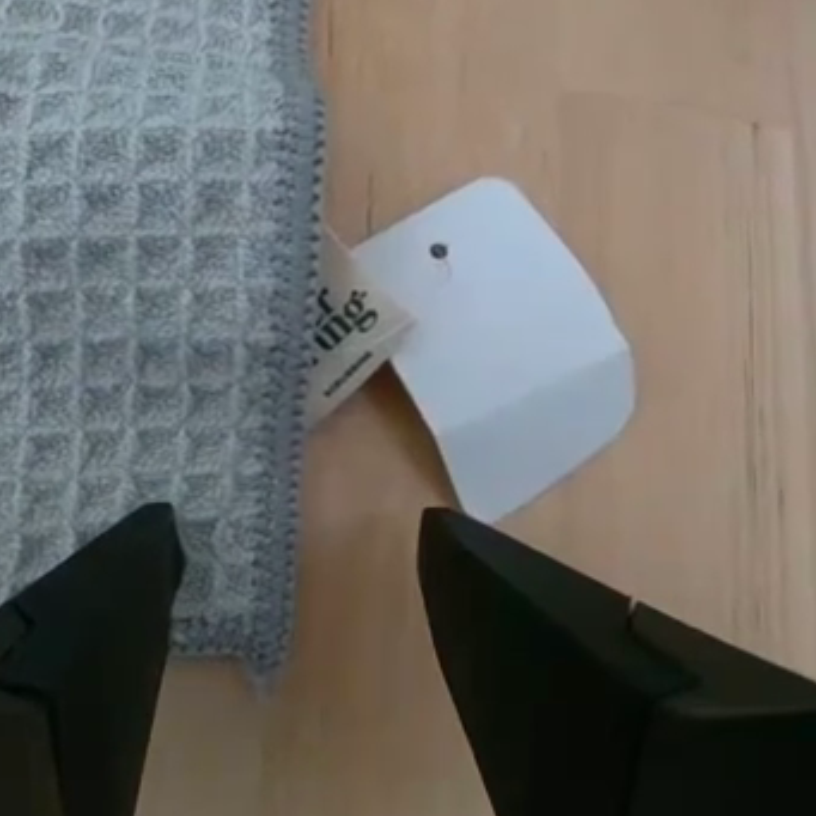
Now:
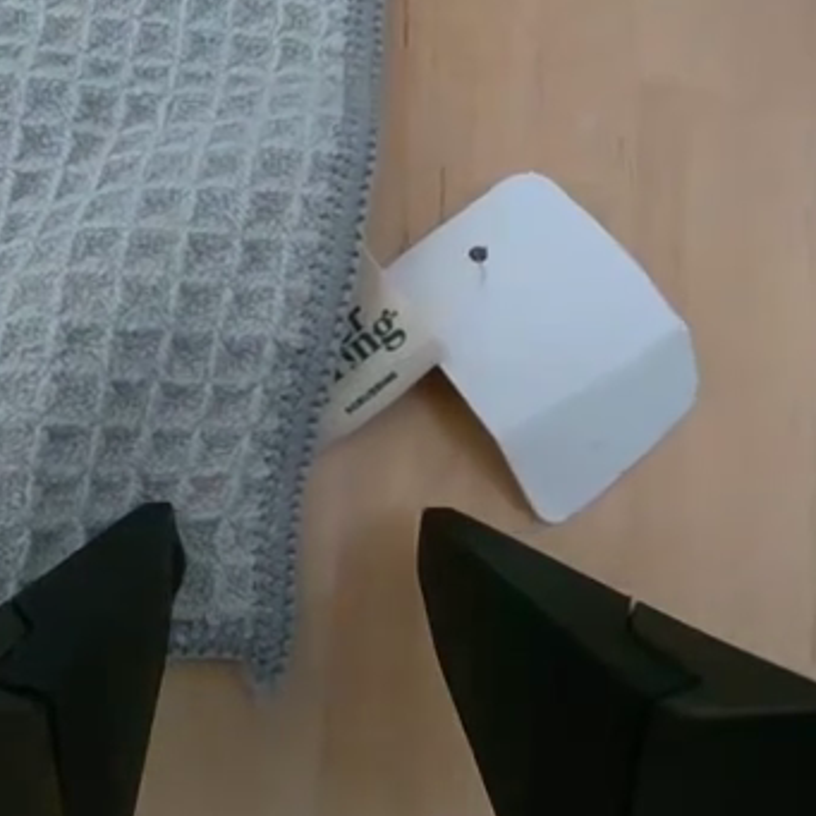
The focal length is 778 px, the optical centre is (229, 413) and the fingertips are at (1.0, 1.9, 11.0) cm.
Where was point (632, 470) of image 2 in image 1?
[563, 476]
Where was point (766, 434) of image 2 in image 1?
[689, 435]
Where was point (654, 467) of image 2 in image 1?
[592, 473]
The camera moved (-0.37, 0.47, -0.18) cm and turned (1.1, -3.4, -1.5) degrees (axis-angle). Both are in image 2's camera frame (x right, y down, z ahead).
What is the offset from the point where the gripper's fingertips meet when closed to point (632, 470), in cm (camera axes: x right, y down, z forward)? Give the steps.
Match in image 1: (563, 476)
Lens distortion: small
With the camera's turn undone = (563, 476) rotated by (-1.1, 3.4, 1.5) degrees = (618, 503)
Parallax in y = 503 - 470 = 33 px
Pixels from centre = 503 - 413 = 90 px
Depth = (focal length × move down - pixels from centre × move ahead) / parallax = (778 × 0.47 - 90 × (-0.18)) / 33 = (365.66 - (-16.2)) / 33 = 381.86 / 33 = 11.6 cm
Right of the camera = (x - centre x) × depth / focal length = (632 - 229) × 11.6 / 778 = 6.0 cm
Down from the camera = (y - centre y) × depth / focal length = (470 - 413) × 11.6 / 778 = 0.8 cm
Offset = (right, down, depth) - fingertips = (6.0, 0.8, 11.6) - (1.0, 1.9, 11.0) = (5.0, -1.1, 0.6) cm
If I closed now, would that point be between the fingertips? no
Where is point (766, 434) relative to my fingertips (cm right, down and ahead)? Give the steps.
Match in image 1: (689, 435)
Lens distortion: small
With the camera's turn undone = (689, 435) rotated by (-1.1, 3.4, 1.5) degrees = (753, 464)
Parallax in y = 464 - 434 = 30 px
Pixels from centre = 464 - 413 = 51 px
Depth = (focal length × move down - pixels from centre × move ahead) / parallax = (778 × 0.47 - 51 × (-0.18)) / 30 = (365.66 - (-9.18)) / 30 = 374.84 / 30 = 12.5 cm
Right of the camera ≈ 8.8 cm
Down from the camera ≈ 0.3 cm
Offset = (right, down, depth) - fingertips = (8.8, 0.3, 12.5) - (1.0, 1.9, 11.0) = (7.8, -1.6, 1.5) cm
If I closed now, would that point be between the fingertips? no
